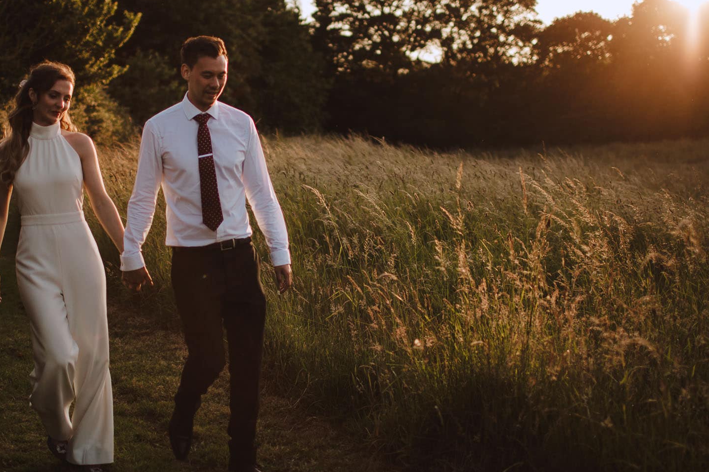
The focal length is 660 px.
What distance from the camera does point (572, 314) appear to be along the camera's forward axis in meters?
3.87

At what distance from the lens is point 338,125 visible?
4570 cm

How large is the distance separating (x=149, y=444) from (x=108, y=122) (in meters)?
20.8

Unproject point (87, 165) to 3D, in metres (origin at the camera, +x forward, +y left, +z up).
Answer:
(3.93, 1.64, 0.44)

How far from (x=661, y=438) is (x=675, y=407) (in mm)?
310

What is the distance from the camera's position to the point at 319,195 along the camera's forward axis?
6506 millimetres

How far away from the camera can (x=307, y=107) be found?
39.3m

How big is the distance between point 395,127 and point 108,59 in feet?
77.7

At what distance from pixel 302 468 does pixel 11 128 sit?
2718 millimetres

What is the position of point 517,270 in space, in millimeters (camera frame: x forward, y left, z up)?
(5495, -1332, -284)

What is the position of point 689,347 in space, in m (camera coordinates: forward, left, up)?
(3.98, -1.95, -0.65)

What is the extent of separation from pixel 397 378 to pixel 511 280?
1.59 meters

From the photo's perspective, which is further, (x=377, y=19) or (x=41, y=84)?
(x=377, y=19)

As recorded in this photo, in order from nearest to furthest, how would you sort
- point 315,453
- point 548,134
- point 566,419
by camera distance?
point 566,419
point 315,453
point 548,134

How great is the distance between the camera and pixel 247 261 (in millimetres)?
3602

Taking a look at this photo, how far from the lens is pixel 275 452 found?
167 inches

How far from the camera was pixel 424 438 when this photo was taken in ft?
13.1

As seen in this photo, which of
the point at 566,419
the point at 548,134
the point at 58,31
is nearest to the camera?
the point at 566,419

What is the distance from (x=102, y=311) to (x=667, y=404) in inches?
122

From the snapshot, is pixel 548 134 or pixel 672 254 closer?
pixel 672 254

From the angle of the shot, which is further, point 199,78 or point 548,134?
point 548,134

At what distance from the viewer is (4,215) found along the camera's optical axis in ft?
12.6

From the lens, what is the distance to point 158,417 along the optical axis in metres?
4.72
